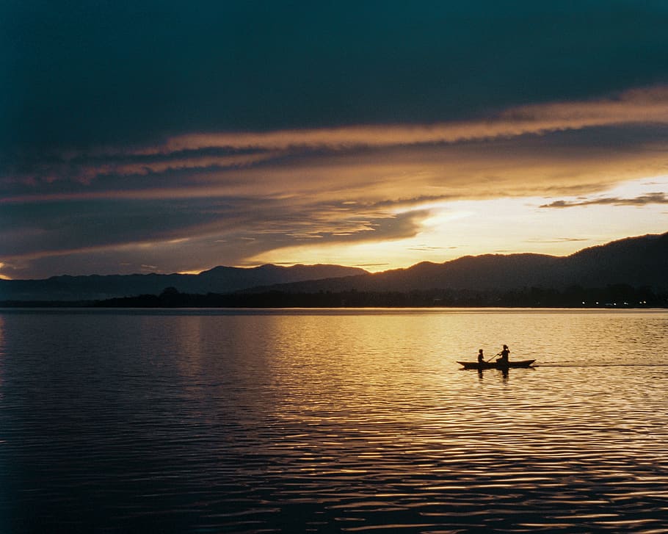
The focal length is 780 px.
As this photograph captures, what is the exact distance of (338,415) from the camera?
44.8 metres

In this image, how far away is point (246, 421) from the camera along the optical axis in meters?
43.0

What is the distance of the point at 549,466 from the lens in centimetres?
3045

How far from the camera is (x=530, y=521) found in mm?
23141

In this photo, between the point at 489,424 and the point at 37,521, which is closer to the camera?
the point at 37,521

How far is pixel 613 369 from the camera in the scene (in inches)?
2933

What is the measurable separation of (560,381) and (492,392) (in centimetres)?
1001

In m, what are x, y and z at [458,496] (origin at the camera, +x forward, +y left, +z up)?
(25.98, -4.14, -7.64)

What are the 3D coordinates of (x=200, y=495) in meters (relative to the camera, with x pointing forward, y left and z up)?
(26.45, 4.51, -7.73)

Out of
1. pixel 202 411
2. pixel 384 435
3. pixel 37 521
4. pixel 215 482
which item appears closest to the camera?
pixel 37 521

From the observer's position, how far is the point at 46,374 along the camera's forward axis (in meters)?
70.1

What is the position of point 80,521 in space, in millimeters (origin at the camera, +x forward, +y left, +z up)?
(23656, 7677, -7711)

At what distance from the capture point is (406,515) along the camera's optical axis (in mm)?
23781

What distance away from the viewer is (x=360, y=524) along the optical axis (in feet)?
74.7

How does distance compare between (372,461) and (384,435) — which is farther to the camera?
(384,435)

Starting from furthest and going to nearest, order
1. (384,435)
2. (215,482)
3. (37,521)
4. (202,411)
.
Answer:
(202,411) > (384,435) > (215,482) > (37,521)

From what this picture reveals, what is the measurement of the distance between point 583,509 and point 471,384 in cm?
3787

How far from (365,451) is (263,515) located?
34.0ft

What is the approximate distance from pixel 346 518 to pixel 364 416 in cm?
2078

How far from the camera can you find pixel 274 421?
42688mm

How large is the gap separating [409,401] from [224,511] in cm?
2733

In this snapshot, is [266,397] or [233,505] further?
[266,397]

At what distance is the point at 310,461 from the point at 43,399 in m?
27.4
